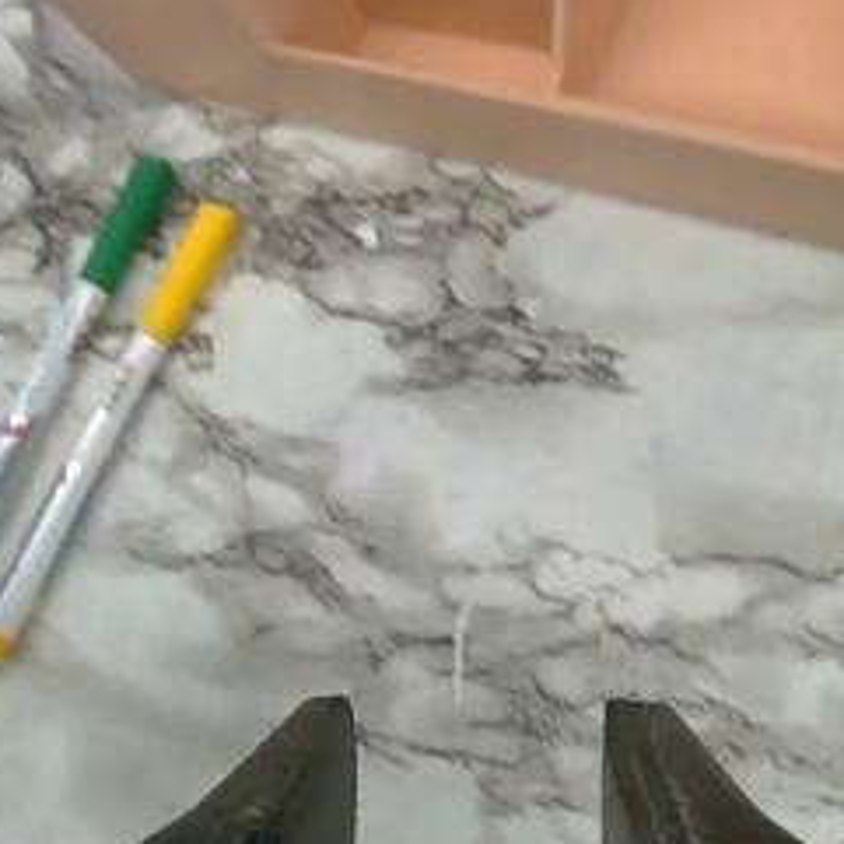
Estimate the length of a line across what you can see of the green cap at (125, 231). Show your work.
Physical span: about 4.1 cm
Opposite edges: (99, 284), (161, 159)
Span in pixels = sqrt((161 - 99)^2 + (284 - 159)^2) = 140 px
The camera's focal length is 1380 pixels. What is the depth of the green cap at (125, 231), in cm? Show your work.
Depth = focal length * physical span / span in pixels = 1380 * 4.1 / 140 = 40.4 cm
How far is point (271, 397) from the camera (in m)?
0.376
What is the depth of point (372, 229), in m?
0.379
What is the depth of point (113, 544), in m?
0.382
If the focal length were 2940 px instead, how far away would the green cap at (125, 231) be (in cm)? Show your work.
Depth = focal length * physical span / span in pixels = 2940 * 4.1 / 140 = 86.1 cm
